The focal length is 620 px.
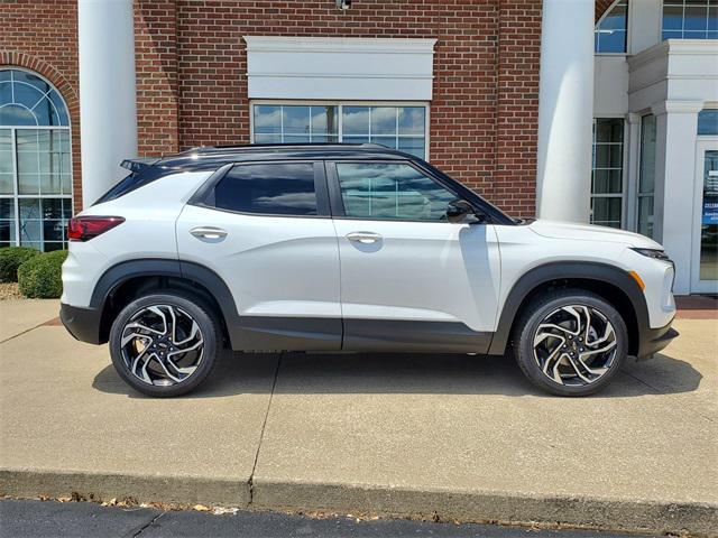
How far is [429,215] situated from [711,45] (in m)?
6.33

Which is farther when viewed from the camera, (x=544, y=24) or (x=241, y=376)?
(x=544, y=24)

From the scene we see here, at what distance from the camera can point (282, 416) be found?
4254 mm

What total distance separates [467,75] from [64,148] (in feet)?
20.7

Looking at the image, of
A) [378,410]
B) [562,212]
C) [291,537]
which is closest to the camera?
[291,537]

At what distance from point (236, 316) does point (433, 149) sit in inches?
192

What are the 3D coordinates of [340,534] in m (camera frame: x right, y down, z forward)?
(-0.09, 1.31, 3.05)

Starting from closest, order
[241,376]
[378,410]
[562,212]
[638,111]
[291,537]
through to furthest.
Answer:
[291,537]
[378,410]
[241,376]
[562,212]
[638,111]

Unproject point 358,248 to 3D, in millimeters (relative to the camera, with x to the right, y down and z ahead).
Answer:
(-4, -149, 4441)

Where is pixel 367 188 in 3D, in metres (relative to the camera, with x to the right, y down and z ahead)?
(0.06, -0.60, 4.62)

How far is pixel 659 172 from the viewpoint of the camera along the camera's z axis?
29.0 ft

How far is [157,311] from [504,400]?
2.61 metres

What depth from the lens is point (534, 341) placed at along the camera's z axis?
4504mm

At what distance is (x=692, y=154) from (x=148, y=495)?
8.36 meters

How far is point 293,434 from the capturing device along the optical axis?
3.94 meters

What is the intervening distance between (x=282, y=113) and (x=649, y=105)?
17.4 ft

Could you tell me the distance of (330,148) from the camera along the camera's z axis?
4.72m

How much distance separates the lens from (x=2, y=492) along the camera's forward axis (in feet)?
11.2

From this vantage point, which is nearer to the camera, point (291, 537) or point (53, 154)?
point (291, 537)

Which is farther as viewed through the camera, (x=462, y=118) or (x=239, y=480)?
(x=462, y=118)

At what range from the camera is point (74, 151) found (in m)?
9.56

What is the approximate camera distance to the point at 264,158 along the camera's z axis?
4656mm

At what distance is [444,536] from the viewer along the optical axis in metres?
3.04
